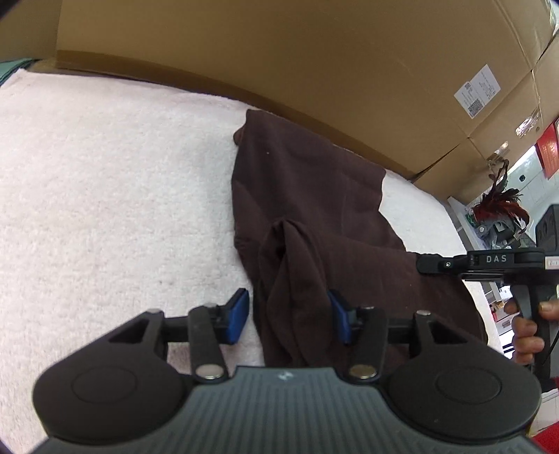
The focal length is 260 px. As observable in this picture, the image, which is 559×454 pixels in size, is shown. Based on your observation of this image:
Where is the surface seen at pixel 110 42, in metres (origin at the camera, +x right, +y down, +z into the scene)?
(-0.213, -0.227, 0.194)

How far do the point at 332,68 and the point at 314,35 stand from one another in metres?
0.052

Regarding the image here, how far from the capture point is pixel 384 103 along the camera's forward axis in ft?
1.069

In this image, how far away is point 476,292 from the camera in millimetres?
361

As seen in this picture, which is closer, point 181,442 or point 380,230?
point 181,442

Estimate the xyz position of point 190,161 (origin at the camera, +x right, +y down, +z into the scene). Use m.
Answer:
(-0.083, -0.061, 0.208)

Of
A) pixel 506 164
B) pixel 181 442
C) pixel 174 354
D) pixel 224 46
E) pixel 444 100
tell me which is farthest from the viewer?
pixel 506 164

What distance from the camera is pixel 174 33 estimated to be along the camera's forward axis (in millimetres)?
212

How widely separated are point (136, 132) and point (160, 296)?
0.153 m

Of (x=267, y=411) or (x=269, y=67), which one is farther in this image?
(x=269, y=67)

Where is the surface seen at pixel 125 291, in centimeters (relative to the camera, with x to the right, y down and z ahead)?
(-9.2, 3.3, 12.5)

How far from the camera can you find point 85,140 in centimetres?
16.0

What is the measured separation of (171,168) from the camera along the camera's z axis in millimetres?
193

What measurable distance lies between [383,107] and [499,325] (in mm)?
2060

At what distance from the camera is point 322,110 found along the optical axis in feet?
1.104

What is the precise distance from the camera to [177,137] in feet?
0.708

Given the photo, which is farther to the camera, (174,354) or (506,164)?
(506,164)

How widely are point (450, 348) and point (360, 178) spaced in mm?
220

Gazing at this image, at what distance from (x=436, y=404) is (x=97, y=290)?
0.519 feet

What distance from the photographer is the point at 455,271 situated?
0.716 feet

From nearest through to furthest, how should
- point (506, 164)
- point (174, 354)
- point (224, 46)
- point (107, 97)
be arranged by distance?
point (174, 354), point (107, 97), point (224, 46), point (506, 164)

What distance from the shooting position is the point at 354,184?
260 millimetres

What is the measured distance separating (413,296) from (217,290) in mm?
164
